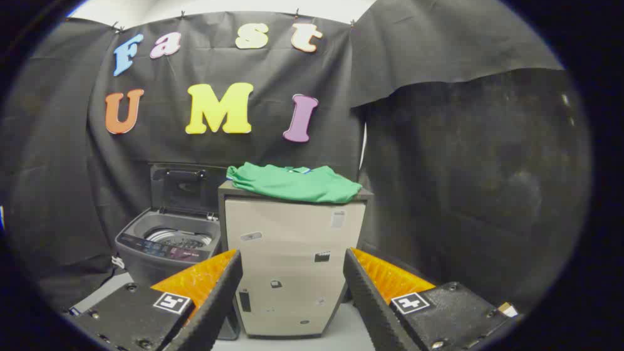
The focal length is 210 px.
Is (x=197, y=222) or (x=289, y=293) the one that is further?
(x=197, y=222)

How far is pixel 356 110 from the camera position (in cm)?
107.0

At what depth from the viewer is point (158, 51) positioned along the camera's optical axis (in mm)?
752

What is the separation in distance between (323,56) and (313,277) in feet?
4.108

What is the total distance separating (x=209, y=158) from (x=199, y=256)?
27.10 inches

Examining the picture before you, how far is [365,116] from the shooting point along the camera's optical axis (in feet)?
3.540

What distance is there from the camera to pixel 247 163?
679 mm

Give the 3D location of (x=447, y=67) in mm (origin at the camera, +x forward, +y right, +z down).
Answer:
(424, 411, -366)

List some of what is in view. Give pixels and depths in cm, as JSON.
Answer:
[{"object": "cabinet", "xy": [291, 259], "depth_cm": 47.3}]

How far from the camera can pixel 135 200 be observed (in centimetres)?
92.5

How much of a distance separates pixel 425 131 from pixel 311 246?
602 mm

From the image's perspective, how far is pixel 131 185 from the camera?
901mm

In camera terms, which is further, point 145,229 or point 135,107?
point 135,107

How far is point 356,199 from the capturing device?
48.9 cm

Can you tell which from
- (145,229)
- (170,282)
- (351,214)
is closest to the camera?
(170,282)

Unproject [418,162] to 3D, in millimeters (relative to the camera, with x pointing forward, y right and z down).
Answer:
(720, 411, -61)

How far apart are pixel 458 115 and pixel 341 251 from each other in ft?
1.948

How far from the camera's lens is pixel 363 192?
509mm
